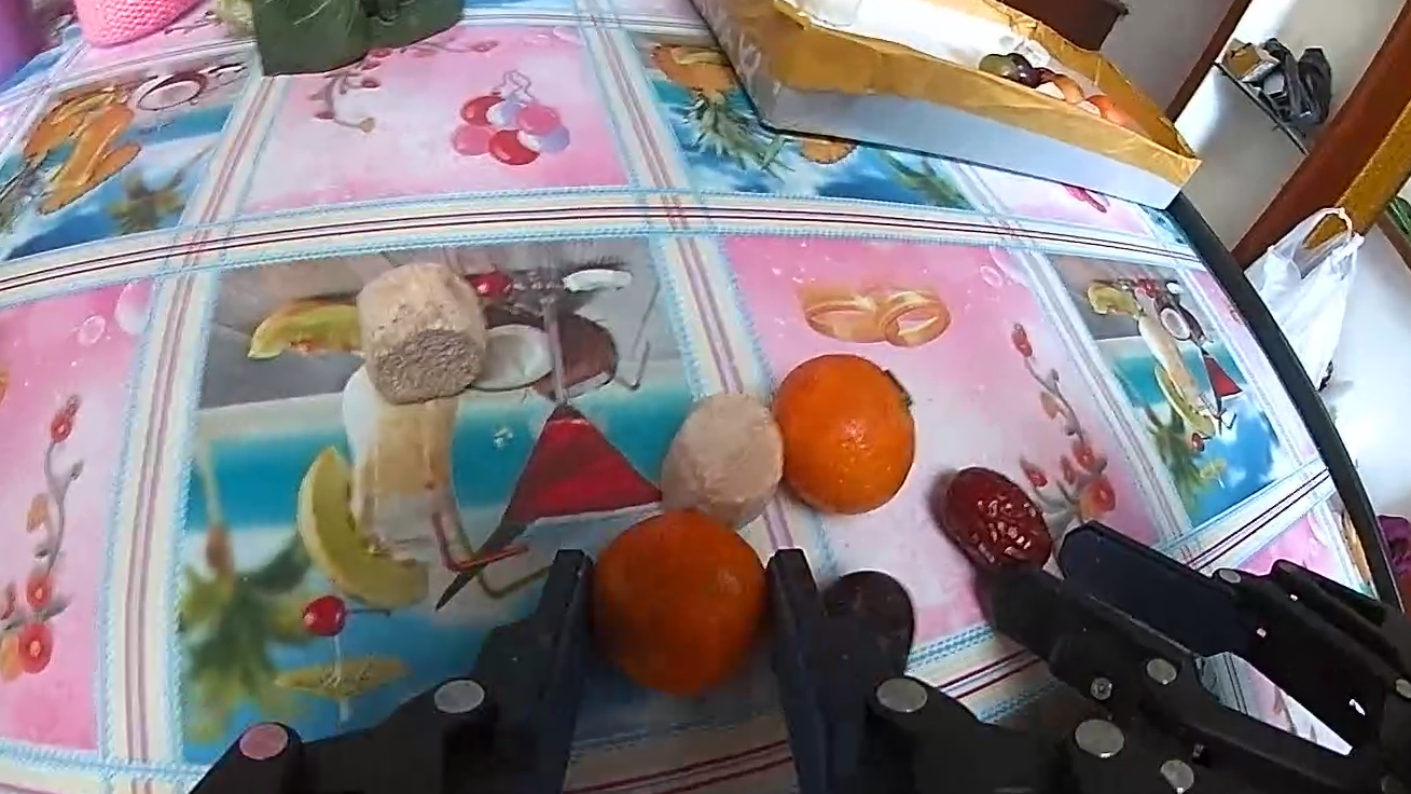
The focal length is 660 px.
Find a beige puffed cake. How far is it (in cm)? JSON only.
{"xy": [722, 460], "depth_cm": 12.7}
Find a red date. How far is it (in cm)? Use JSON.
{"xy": [999, 517], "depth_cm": 14.5}
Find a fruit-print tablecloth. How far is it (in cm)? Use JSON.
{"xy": [426, 145], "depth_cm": 19.6}
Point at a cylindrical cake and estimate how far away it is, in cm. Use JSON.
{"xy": [420, 333], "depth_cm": 12.6}
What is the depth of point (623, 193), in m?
0.199
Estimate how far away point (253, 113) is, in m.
0.192
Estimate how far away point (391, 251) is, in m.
0.167
